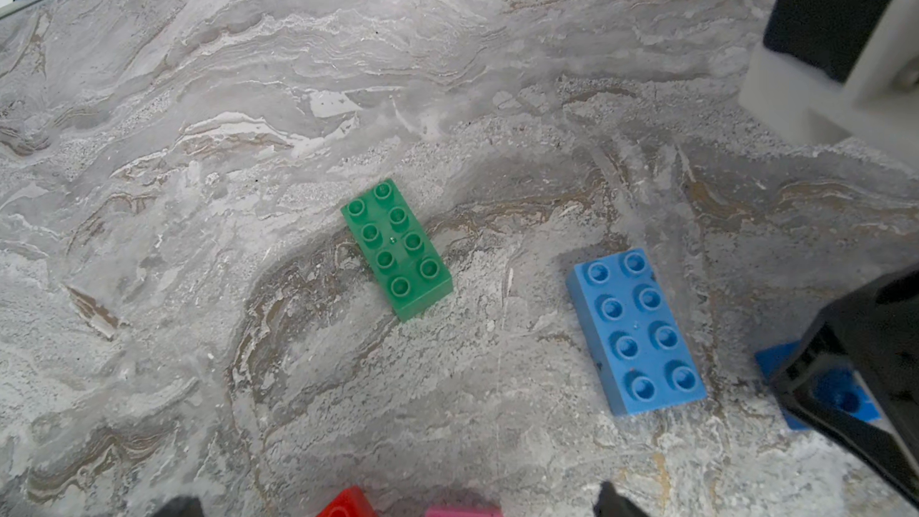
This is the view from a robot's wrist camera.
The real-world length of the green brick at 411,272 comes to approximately 3 inches.
